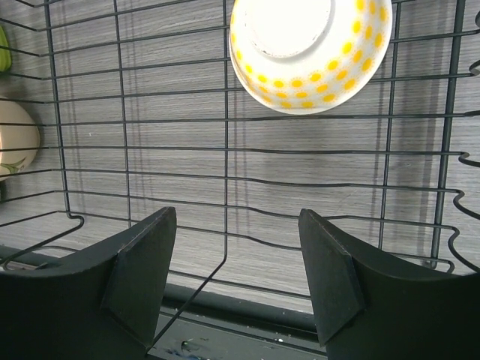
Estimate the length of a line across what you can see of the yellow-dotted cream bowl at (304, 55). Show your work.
Physical span ≈ 10.9 cm
Opposite edges: (231, 57), (382, 57)
Span in the image = 382 - 231 = 151 px
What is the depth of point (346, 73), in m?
0.20
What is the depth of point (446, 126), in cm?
21.5
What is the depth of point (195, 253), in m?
0.33
